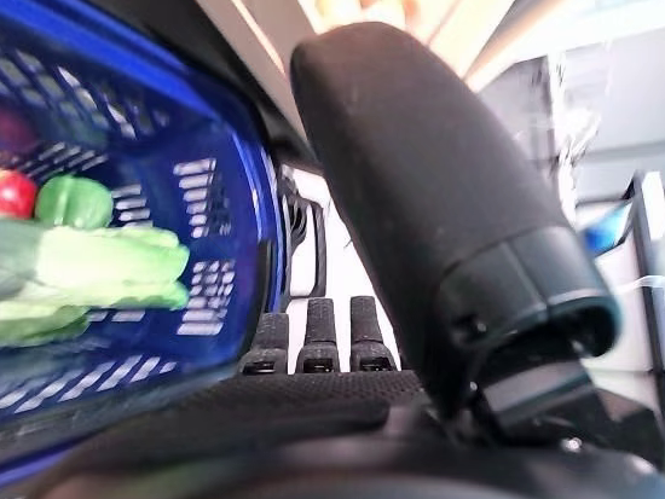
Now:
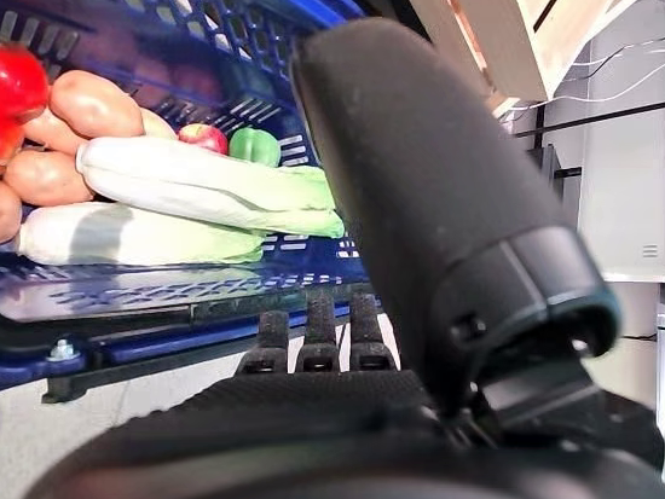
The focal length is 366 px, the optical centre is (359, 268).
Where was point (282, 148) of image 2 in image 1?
[115, 200]
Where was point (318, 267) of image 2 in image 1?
[158, 347]
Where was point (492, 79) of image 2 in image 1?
hidden
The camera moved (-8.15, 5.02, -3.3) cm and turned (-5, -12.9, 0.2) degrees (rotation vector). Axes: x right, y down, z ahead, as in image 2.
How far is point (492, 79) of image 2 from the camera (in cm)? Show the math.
Match in image 1: hidden, so can't triangulate
Depth: about 34.9 cm
